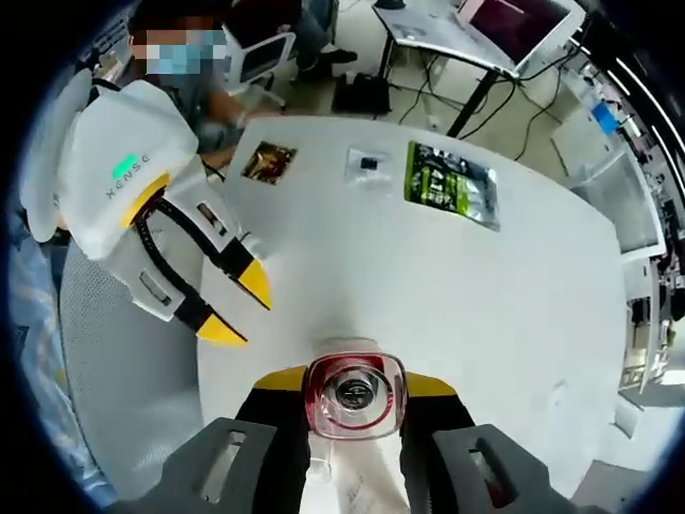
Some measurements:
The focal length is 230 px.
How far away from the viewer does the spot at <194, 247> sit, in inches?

The z-distance from the camera to the spot at <194, 247> is 9.1 inches.

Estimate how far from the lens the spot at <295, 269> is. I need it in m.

The estimated depth of the spot at <295, 269> from the camera is 0.244 meters.

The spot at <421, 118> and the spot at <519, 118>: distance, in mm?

The spot at <421, 118> and the spot at <519, 118> are 1509 millimeters apart.

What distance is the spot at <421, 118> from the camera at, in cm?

The distance between the lens and the spot at <421, 118> is 125.4 centimeters.

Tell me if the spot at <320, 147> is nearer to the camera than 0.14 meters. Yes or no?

no

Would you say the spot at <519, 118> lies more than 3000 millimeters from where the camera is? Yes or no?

no

